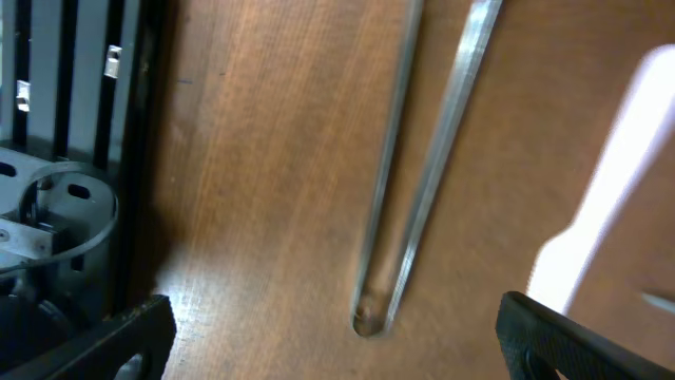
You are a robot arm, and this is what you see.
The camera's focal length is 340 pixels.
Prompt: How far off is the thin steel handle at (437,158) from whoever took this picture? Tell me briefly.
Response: From the lens, the thin steel handle at (437,158) is about 176mm away.

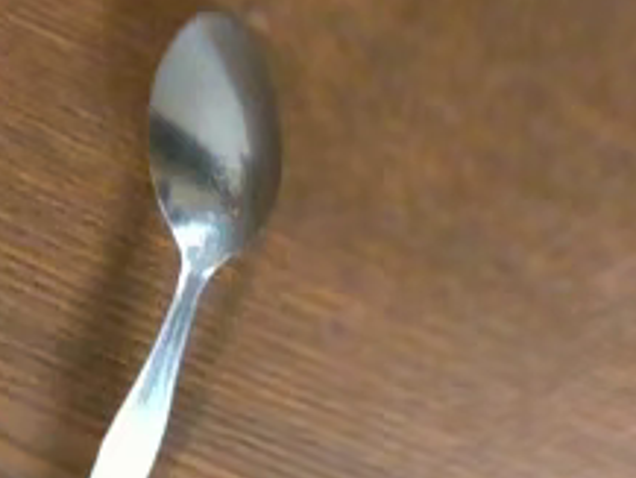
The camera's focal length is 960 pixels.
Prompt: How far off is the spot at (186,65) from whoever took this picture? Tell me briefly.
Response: From the lens, the spot at (186,65) is about 163mm away.

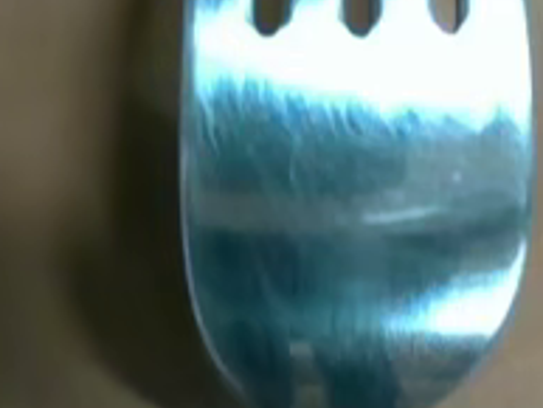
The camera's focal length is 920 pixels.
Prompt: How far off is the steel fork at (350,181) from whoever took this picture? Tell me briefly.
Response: From the lens, the steel fork at (350,181) is about 77mm away.

